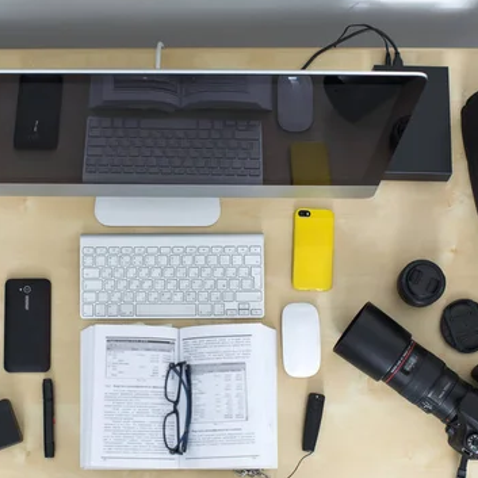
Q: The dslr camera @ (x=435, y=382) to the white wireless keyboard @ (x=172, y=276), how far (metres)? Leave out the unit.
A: 0.39
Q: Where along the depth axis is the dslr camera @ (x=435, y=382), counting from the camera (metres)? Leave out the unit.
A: 1.38
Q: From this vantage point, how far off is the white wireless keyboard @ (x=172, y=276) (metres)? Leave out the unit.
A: 1.48
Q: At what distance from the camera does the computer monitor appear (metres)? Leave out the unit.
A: 1.34
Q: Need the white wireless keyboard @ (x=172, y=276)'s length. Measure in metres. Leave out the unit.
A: 0.26
